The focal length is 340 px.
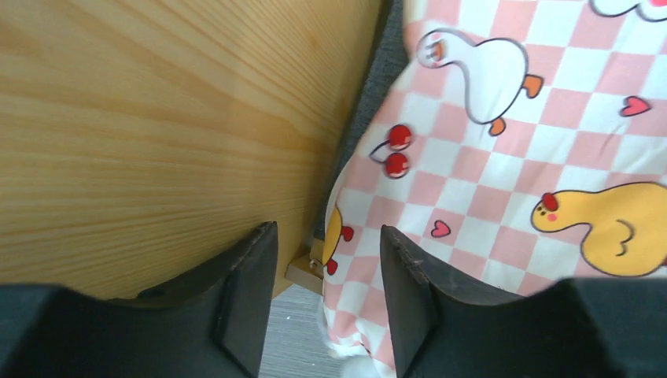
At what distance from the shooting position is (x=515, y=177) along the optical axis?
145 mm

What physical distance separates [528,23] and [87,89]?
5.92 inches

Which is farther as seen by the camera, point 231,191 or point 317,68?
point 317,68

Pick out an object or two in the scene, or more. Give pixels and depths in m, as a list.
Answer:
- headboard (157, 125): 0.071 m

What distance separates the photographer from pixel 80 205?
6.0 cm

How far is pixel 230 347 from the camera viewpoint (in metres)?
0.079

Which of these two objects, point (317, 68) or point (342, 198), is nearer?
point (317, 68)

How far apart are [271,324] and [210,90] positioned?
0.880 feet

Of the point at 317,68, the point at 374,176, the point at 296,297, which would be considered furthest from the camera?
the point at 296,297

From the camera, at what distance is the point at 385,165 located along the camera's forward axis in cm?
15.4

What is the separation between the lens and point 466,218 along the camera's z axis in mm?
154

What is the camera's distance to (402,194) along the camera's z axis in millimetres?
155

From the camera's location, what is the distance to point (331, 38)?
0.137m

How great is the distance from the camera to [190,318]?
5.8 centimetres

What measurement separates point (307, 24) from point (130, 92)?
0.238 feet

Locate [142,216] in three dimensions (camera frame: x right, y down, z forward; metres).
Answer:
(-0.042, 0.005, 0.075)

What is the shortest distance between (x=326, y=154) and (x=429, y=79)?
0.208 ft

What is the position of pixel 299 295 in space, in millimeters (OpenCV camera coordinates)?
(-30, 92, 299)
